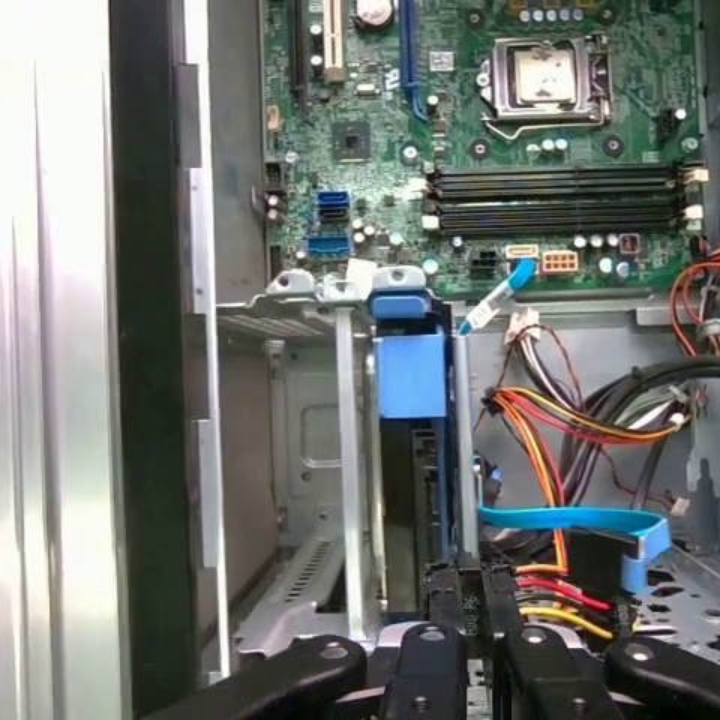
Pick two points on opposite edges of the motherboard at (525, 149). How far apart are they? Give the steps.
True span ≈ 24.6 cm
Opposite edges: (266, 149), (701, 149)
Apparent span = 701 - 266 = 435 px
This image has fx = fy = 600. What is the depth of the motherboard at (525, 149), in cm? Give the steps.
Distance from the camera = focal length * true span / apparent span = 600 * 24.6 / 435 = 33.9 cm
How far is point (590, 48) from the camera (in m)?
0.335
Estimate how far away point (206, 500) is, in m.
0.178
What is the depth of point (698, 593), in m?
0.274
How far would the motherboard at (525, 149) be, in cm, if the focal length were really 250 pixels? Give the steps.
Distance from the camera = focal length * true span / apparent span = 250 * 24.6 / 435 = 14.1 cm
